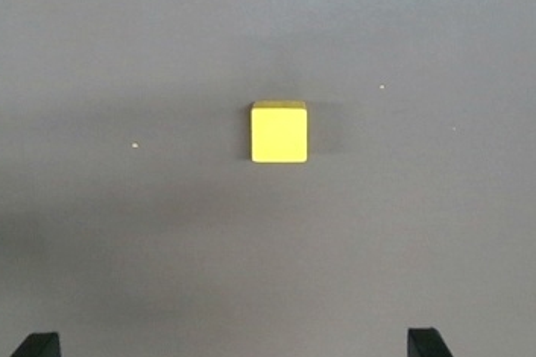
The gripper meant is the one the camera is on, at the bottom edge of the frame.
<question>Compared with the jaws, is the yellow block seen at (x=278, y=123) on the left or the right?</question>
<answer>Right for the yellow block seen at (x=278, y=123).</answer>
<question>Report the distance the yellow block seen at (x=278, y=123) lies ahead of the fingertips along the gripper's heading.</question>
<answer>About 14.4 inches.</answer>
